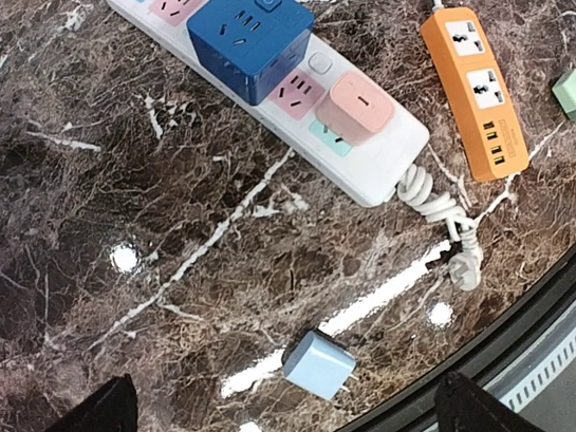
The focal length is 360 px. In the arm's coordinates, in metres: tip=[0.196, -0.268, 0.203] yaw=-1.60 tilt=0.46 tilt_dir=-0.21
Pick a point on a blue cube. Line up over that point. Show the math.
Blue cube: at (318, 365)
Spot straight below the gripper: (268, 286)
Error right in the image ≈ 0.036 m
Error up in the image ≈ -0.059 m
Image right, in the arm's axes = (cos(yaw), sin(yaw)) = (cos(-1.60), sin(-1.60)) = (-0.029, -1.000)
Image up, in the arm's axes = (-sin(yaw), cos(yaw)) = (1.000, -0.029)
Move = error right × image right + error up × image up = 0.036 × (-0.029, -1.000) + (-0.059) × (1.000, -0.029) = (-0.060, -0.034) m
Goal = tip + move = (0.196, -0.268) + (-0.060, -0.034) = (0.136, -0.302) m
Length of the move = √((-0.060)² + (-0.034)²) = 0.069 m
Already lined up (within 0.02 m)? 0.069 ≥ 0.02, so no
